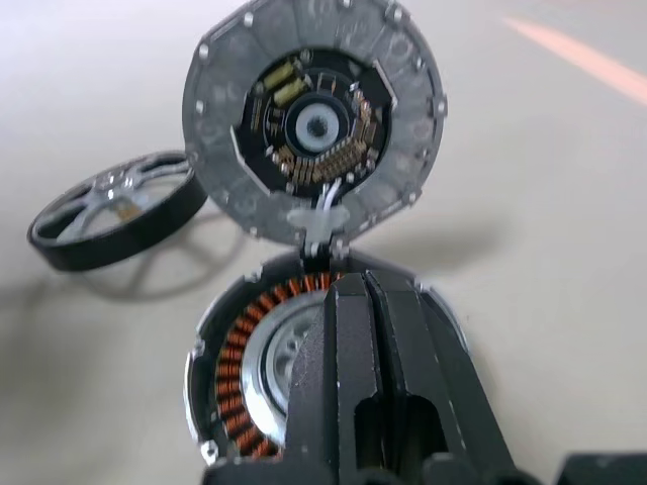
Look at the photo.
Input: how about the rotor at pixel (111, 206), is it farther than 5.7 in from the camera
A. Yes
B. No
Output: A. Yes
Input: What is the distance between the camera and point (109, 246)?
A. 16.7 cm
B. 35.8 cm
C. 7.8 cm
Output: A. 16.7 cm
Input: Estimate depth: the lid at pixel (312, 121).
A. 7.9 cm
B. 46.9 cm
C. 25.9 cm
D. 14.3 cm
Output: D. 14.3 cm
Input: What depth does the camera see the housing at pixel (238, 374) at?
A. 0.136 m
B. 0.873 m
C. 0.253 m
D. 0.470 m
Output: A. 0.136 m
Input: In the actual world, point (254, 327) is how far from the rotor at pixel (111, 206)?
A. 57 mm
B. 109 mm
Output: B. 109 mm
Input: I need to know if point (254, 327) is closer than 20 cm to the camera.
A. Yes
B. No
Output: A. Yes
